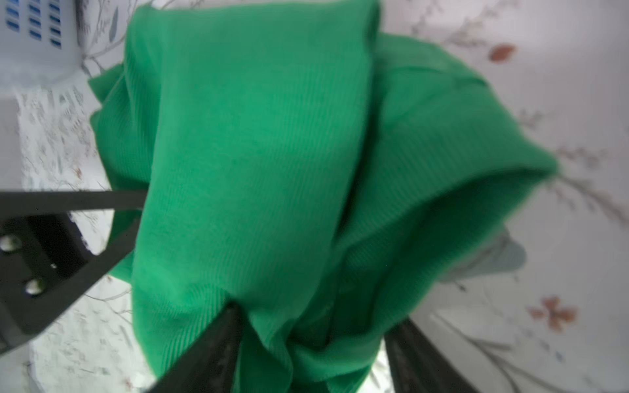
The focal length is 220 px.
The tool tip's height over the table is 19 millimetres.
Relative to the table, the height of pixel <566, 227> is 0 millimetres.
